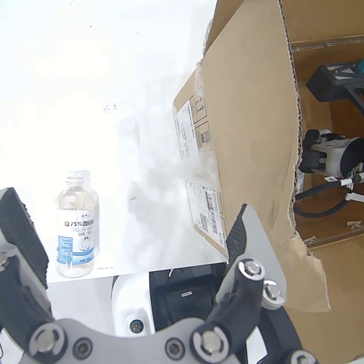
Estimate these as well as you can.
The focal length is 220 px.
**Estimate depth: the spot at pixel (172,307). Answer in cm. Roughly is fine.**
Approx. 81 cm

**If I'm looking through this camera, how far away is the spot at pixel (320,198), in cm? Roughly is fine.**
Approx. 43 cm

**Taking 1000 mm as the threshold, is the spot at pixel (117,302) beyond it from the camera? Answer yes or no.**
No

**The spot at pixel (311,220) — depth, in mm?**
Approx. 401 mm

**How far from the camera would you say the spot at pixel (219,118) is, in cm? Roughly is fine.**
Approx. 23 cm

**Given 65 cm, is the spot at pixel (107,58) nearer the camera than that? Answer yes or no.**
Yes

